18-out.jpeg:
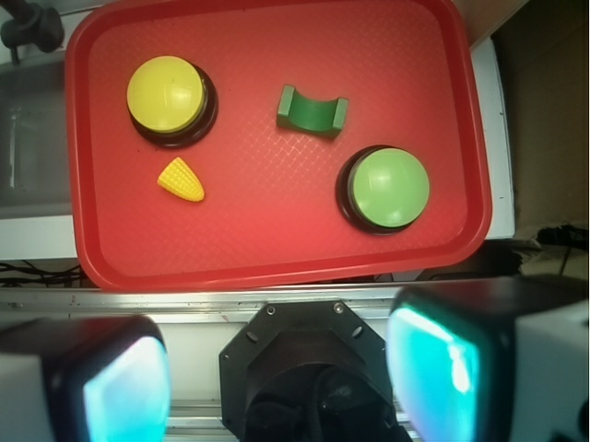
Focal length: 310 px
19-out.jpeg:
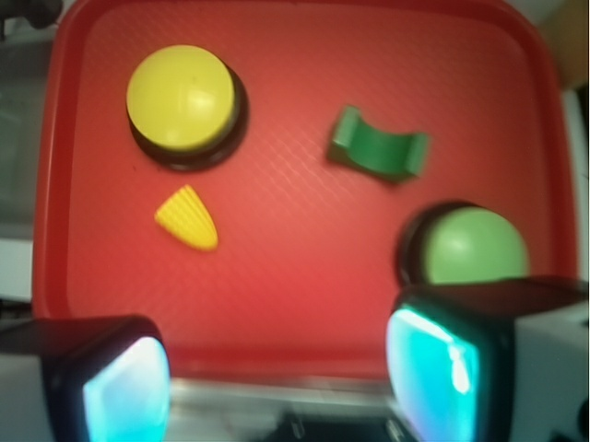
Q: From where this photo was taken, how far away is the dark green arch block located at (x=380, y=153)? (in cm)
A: 20.7 centimeters
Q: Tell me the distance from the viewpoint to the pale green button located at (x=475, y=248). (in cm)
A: 18.0 centimeters
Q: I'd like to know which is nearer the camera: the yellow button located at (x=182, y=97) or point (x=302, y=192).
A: the yellow button located at (x=182, y=97)
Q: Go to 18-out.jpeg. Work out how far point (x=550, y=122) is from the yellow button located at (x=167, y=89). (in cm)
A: 34.8 centimeters
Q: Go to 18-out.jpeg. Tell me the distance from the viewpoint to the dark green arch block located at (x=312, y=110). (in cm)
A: 26.9 centimeters
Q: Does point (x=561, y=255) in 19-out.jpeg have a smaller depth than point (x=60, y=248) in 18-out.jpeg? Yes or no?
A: yes
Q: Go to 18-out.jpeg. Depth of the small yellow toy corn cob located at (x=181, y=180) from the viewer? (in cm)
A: 27.0 centimeters
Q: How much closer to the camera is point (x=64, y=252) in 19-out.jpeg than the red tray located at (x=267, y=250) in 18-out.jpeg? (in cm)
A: 7.7 centimeters
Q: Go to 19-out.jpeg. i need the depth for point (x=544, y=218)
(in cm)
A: 22.2 centimeters
